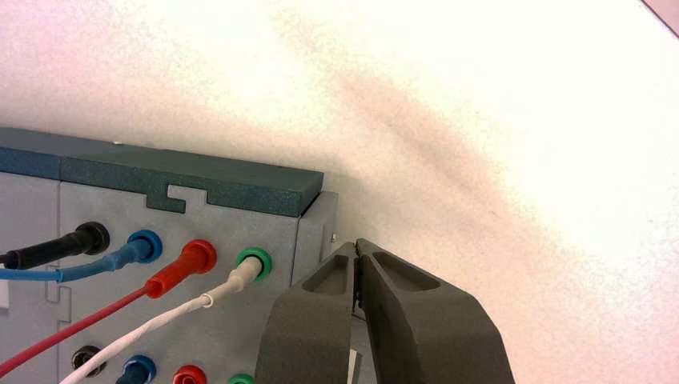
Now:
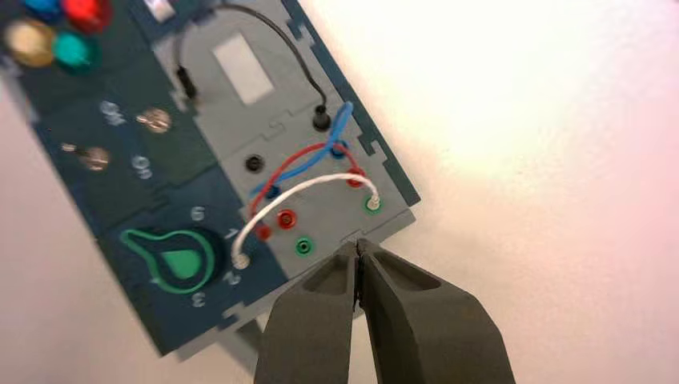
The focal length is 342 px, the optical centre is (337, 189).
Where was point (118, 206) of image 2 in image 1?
out of view
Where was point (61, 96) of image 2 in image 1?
out of view
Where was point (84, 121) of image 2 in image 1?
out of view
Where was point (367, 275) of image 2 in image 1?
on the gripper
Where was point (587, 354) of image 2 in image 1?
out of view
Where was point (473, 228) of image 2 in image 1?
out of view
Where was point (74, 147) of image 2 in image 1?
out of view
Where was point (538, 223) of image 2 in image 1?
out of view
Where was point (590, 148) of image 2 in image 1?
out of view
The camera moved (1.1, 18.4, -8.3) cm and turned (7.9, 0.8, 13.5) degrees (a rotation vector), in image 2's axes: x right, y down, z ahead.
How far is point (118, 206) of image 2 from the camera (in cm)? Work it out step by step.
Match in image 1: out of view, so can't triangulate
Estimated depth ≈ 22.9 cm
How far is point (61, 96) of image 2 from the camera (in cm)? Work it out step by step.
Match in image 1: out of view, so can't triangulate
Estimated depth ≈ 23.0 cm
